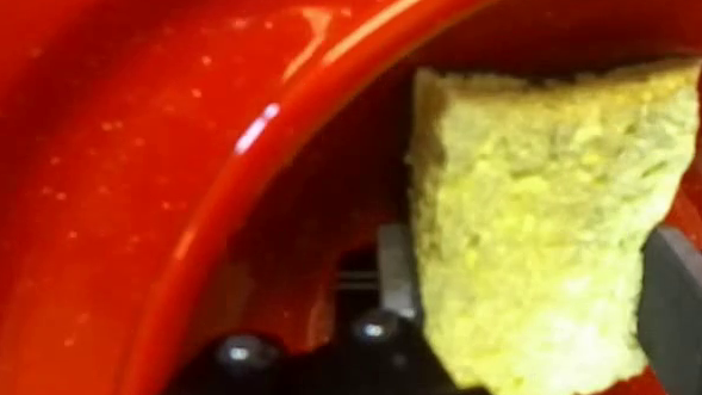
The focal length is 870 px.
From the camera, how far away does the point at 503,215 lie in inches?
6.13

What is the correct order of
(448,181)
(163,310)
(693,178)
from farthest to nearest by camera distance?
(693,178), (448,181), (163,310)

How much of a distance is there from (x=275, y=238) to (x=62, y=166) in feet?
0.13

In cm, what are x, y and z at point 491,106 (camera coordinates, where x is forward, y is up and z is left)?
(14.7, 1.5, -2.4)

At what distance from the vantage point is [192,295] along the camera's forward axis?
0.430 feet

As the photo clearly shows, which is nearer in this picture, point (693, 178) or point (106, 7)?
point (106, 7)

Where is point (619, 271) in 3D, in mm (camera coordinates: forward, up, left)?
(163, -14, -50)

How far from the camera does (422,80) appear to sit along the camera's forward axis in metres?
0.16

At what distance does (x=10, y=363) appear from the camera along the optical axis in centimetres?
16.2

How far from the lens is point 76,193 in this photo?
15.8 centimetres

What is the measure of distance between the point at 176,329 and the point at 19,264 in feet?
0.14

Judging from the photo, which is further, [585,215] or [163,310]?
[585,215]

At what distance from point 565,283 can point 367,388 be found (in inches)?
2.44

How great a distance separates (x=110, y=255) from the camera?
16.2cm

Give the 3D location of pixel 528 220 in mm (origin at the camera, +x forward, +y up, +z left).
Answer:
(157, -4, -32)

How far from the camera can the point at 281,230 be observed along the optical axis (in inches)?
6.56

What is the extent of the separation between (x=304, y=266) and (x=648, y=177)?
67 millimetres

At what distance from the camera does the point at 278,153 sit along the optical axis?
128mm

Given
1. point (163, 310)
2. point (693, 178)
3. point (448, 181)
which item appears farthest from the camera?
point (693, 178)

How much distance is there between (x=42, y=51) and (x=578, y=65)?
9.5 centimetres

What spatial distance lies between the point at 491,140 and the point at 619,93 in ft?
0.08

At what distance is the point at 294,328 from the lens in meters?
0.18

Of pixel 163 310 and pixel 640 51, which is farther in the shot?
pixel 640 51
